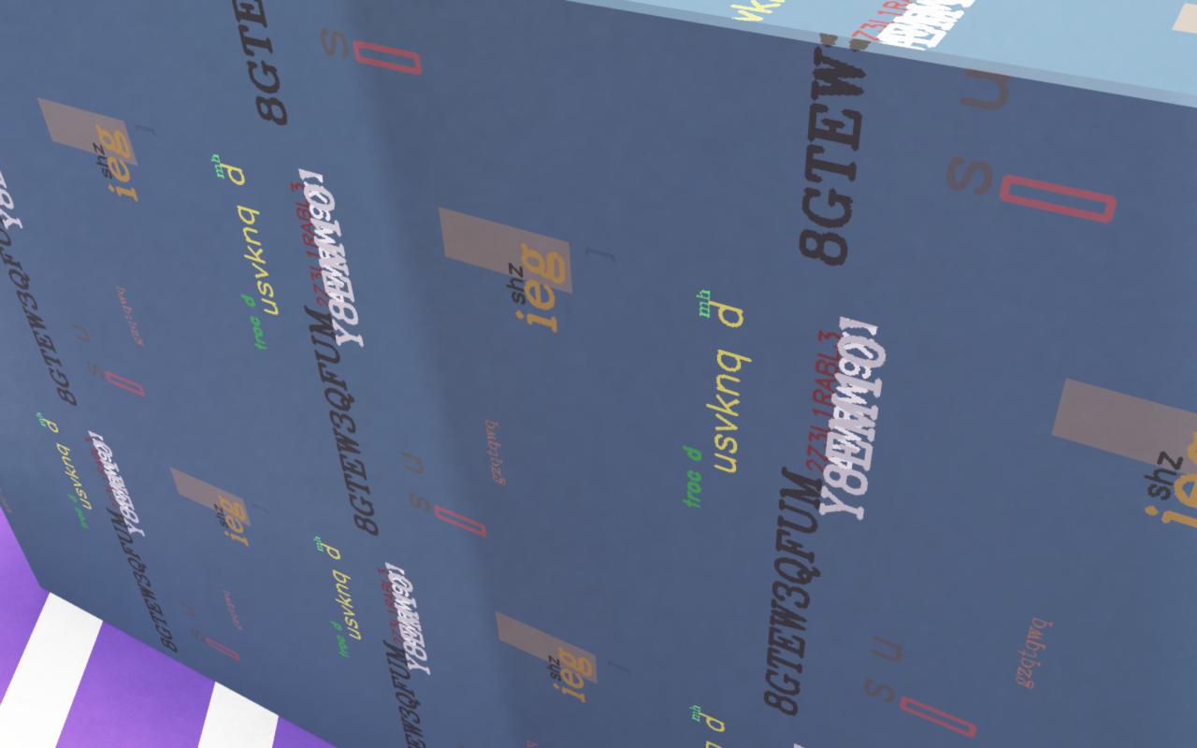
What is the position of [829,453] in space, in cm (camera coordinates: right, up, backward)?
(3.0, -1.0, -14.8)

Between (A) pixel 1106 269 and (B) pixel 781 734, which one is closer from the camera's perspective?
(A) pixel 1106 269

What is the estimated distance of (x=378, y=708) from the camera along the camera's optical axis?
260mm

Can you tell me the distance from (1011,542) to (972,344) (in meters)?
0.028

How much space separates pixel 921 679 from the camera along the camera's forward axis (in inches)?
6.41

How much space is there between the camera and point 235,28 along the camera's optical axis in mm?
161

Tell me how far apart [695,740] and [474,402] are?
72 mm

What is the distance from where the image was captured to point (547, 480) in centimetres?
18.1

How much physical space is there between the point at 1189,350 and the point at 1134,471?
0.056 feet

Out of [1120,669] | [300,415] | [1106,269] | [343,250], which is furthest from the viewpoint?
[300,415]

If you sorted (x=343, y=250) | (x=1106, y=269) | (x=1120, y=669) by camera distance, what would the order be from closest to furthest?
1. (x=1106, y=269)
2. (x=1120, y=669)
3. (x=343, y=250)

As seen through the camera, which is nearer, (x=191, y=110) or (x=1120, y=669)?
(x=1120, y=669)

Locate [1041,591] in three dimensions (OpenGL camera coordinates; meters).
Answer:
(0.055, -0.027, -0.143)

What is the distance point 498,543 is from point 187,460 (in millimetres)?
81

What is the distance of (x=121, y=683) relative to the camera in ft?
0.996

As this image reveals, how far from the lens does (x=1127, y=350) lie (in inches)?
4.69

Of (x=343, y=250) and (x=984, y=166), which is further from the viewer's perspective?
(x=343, y=250)

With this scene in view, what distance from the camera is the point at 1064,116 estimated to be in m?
0.109

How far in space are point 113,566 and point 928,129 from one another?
247mm

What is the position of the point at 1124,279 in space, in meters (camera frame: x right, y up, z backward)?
(0.052, 0.009, -0.115)

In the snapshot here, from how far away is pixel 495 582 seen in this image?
8.10 inches

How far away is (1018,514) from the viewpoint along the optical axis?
5.43 inches

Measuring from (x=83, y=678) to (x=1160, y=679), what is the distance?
0.873ft
